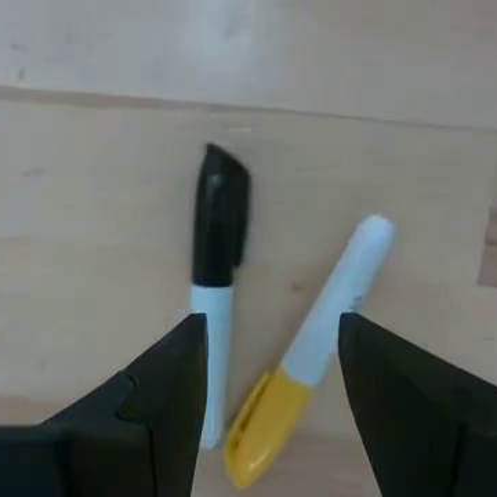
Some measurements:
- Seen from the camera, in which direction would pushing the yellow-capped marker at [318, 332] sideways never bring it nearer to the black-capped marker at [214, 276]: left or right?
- Right.
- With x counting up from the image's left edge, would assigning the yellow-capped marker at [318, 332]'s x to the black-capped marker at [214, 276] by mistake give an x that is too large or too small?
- Too large.
